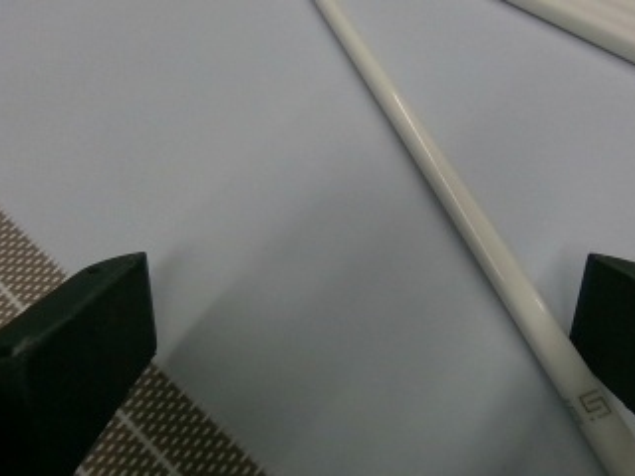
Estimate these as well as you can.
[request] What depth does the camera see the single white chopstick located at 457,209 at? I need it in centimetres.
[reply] The single white chopstick located at 457,209 sits 11.1 cm from the camera.
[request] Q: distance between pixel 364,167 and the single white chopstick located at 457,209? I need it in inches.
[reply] Between pixel 364,167 and the single white chopstick located at 457,209, the distance is 1.1 in.
